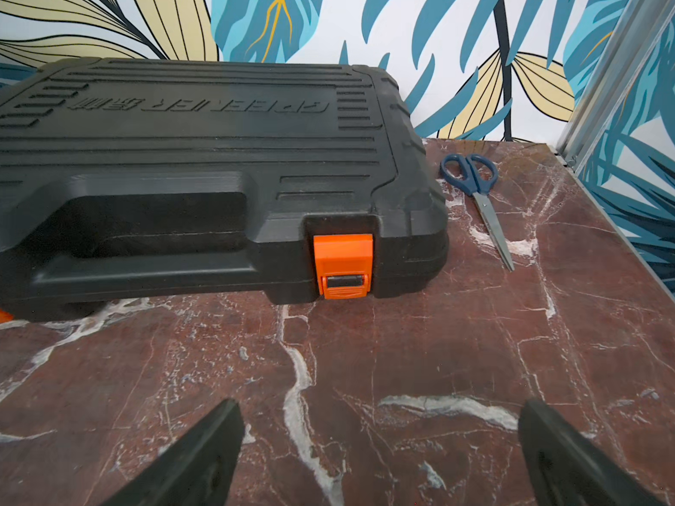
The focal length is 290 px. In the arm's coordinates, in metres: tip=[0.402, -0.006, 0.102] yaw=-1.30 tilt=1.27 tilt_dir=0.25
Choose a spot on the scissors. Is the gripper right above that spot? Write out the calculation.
Scissors: at (474, 185)
Spot straight below the gripper: (370, 475)
Offset right in the image ≈ 0.107 m
Offset up in the image ≈ 0.246 m
Image right, in the arm's axes = (cos(yaw), sin(yaw)) = (cos(-1.30), sin(-1.30)) = (0.267, -0.964)
Image up, in the arm's axes = (-sin(yaw), cos(yaw)) = (0.964, 0.267)
Move = offset right × image right + offset up × image up = 0.107 × (0.267, -0.964) + 0.246 × (0.964, 0.267) = (0.266, -0.037) m
Target = tip + move = (0.402, -0.006) + (0.266, -0.037) = (0.668, -0.043) m
Length of the move = √(0.266² + (-0.037)²) = 0.269 m
Lined up (within 0.02 m)? 0.269 ≥ 0.02, so no
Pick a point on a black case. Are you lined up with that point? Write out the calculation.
Black case: at (162, 178)
Spot straight below the gripper: (370, 475)
Offset right in the image ≈ -0.140 m
Offset up in the image ≈ 0.127 m
Image right, in the arm's axes = (cos(yaw), sin(yaw)) = (cos(-1.30), sin(-1.30)) = (0.267, -0.964)
Image up, in the arm's axes = (-sin(yaw), cos(yaw)) = (0.964, 0.267)
Move = offset right × image right + offset up × image up = -0.140 × (0.267, -0.964) + 0.127 × (0.964, 0.267) = (0.085, 0.169) m
Target = tip + move = (0.402, -0.006) + (0.085, 0.169) = (0.487, 0.163) m
Length of the move = √(0.085² + 0.169²) = 0.189 m
Lined up (within 0.02 m)? 0.189 ≥ 0.02, so no
